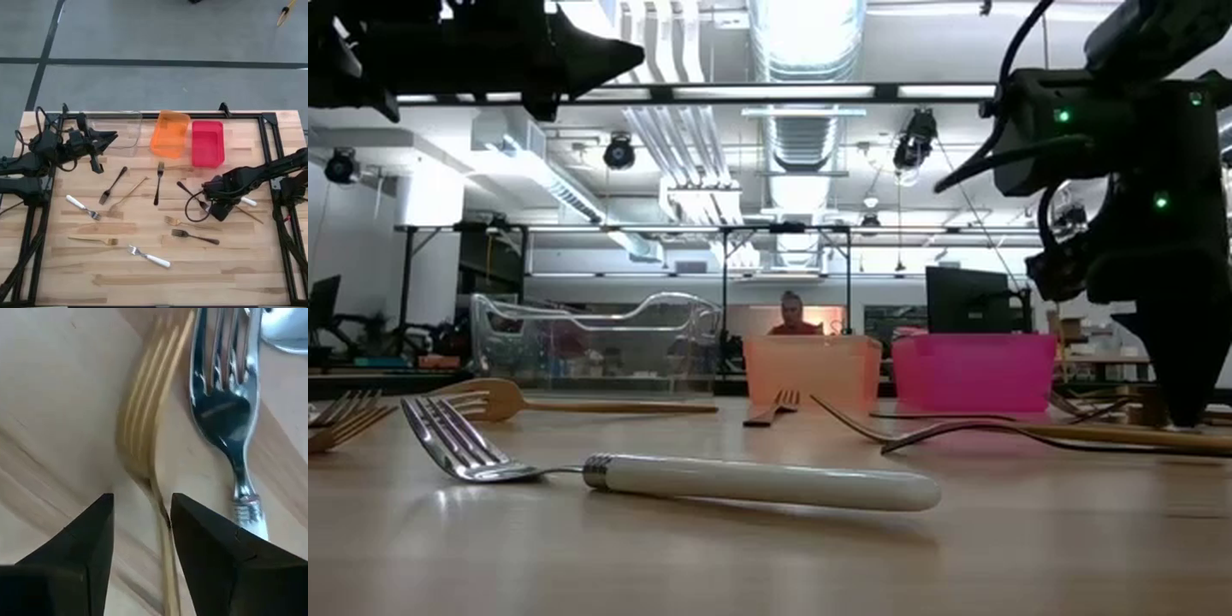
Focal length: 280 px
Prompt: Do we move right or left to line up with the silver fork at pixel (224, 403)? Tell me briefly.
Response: Going by the photo, right.

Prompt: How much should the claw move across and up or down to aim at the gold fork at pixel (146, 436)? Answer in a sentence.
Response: The offset is 0.1 inches left and 1.1 inches up.

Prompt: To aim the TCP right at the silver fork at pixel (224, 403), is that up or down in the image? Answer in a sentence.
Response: The answer is up.

